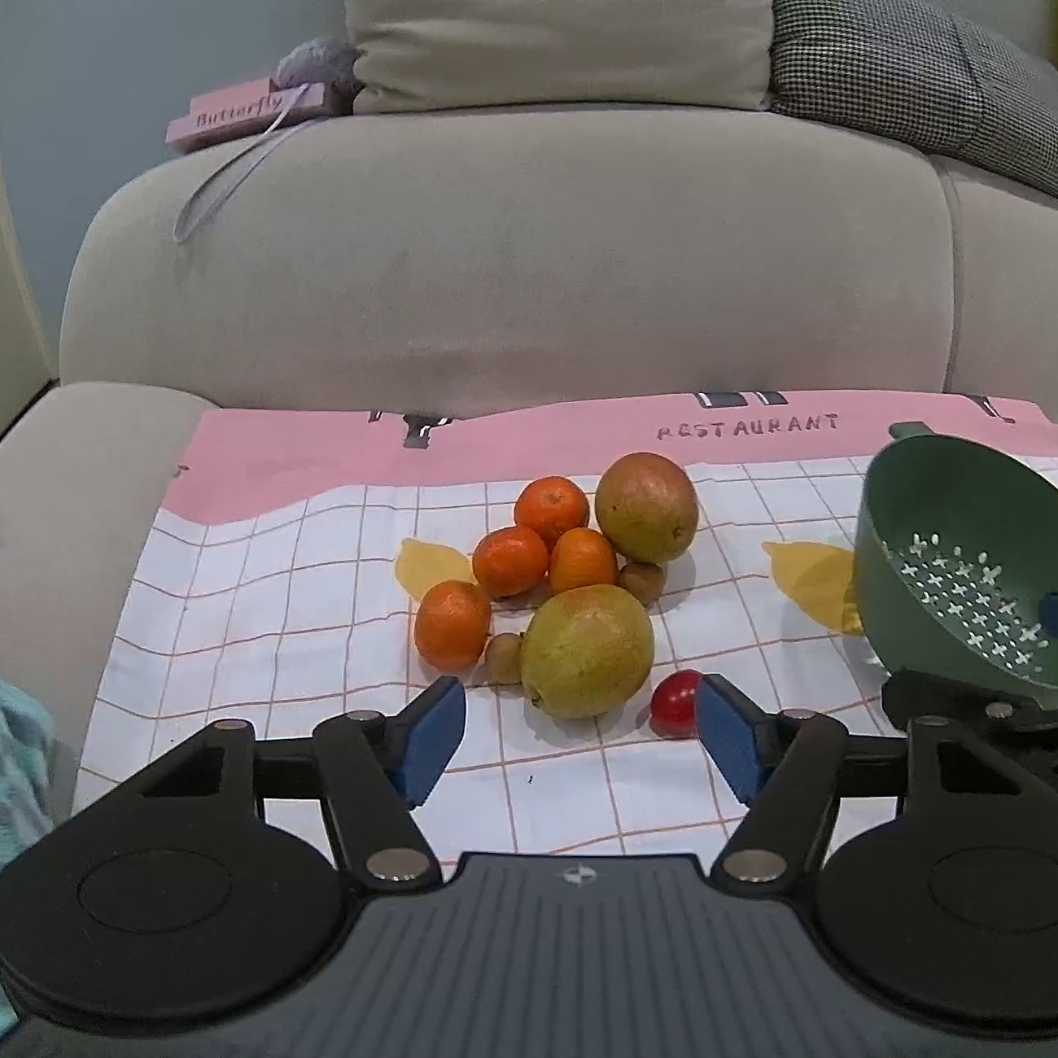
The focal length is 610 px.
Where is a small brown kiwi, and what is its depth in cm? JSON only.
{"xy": [504, 648], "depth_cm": 30.5}
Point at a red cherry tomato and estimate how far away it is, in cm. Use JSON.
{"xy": [672, 718], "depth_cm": 28.4}
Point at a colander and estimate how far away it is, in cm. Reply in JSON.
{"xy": [962, 534], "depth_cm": 36.6}
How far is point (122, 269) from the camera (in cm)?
43.5
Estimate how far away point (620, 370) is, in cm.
52.9
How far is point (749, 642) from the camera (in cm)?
32.9
